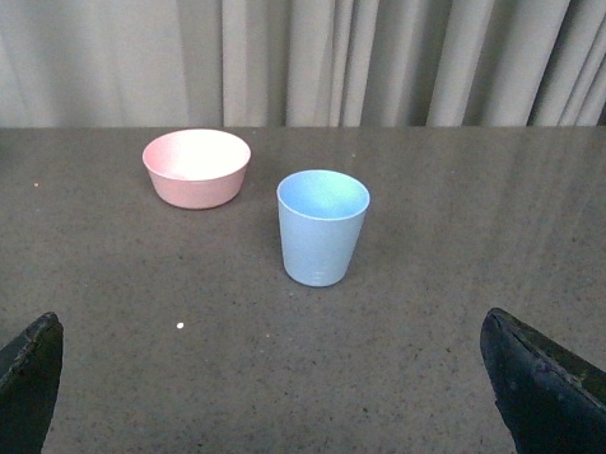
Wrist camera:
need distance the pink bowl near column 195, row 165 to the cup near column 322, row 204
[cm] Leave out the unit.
21.6
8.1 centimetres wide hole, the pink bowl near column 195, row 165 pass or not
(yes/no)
no
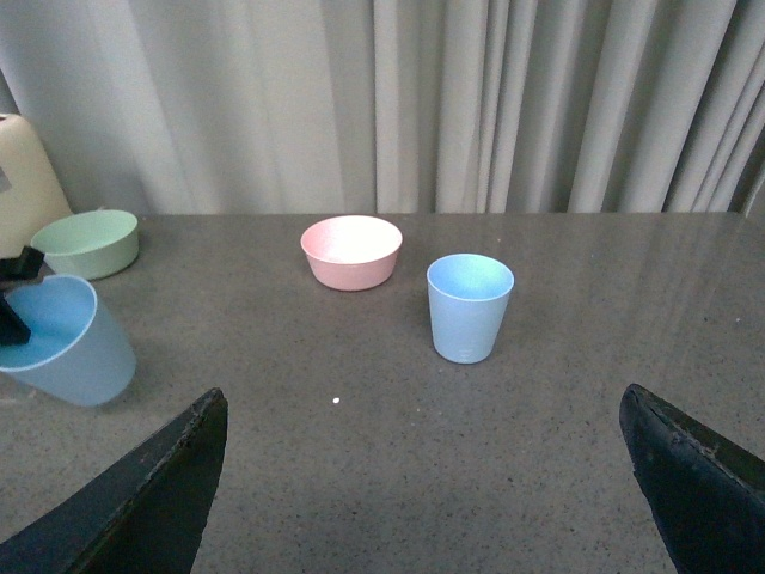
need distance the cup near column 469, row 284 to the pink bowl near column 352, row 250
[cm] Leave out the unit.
21.3
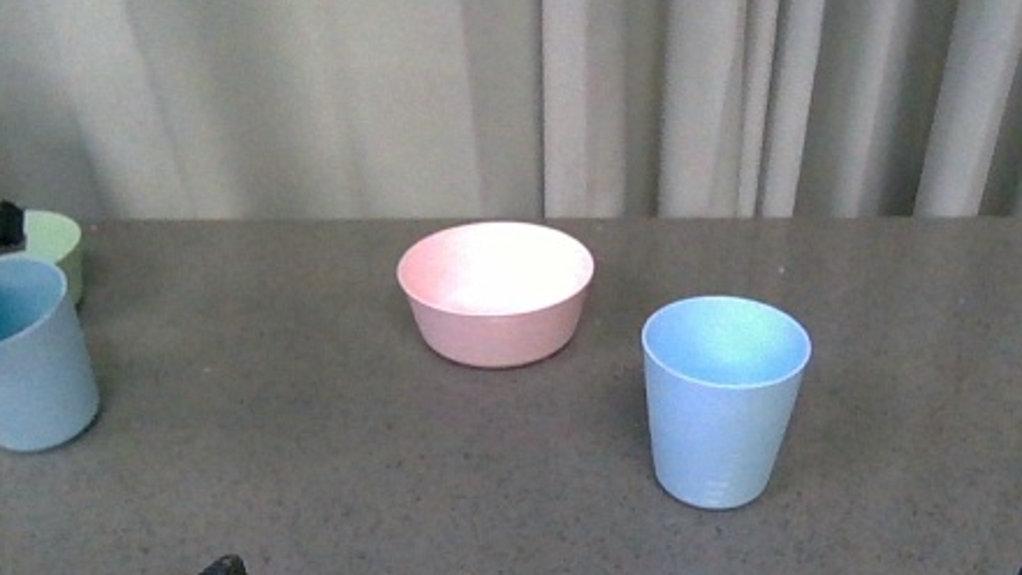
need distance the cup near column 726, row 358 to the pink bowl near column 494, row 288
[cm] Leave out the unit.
21.6
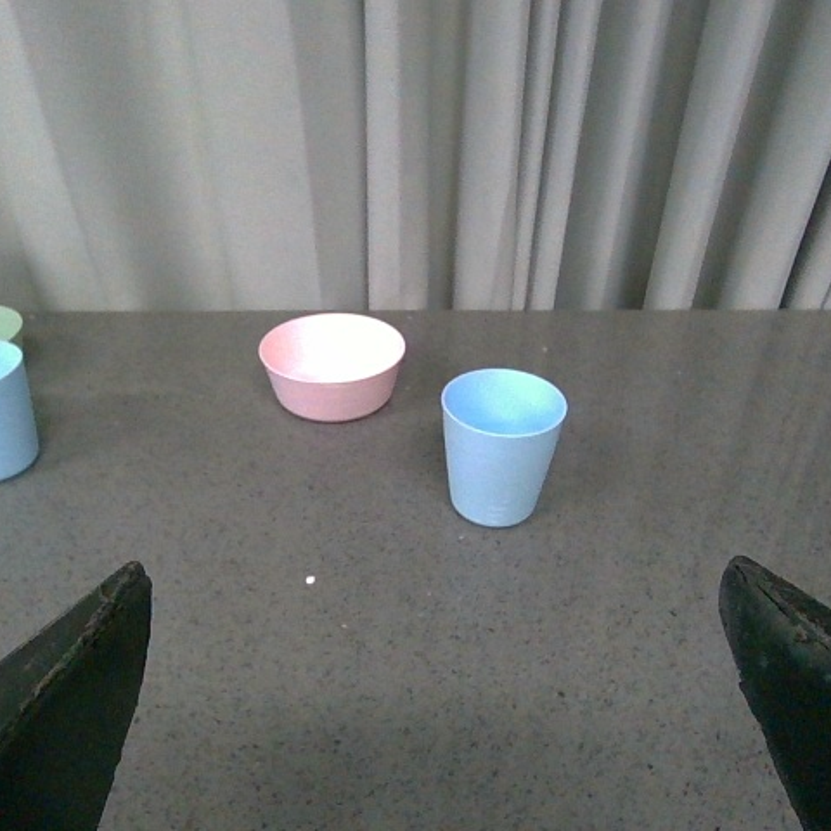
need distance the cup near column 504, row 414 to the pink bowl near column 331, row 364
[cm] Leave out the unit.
21.6
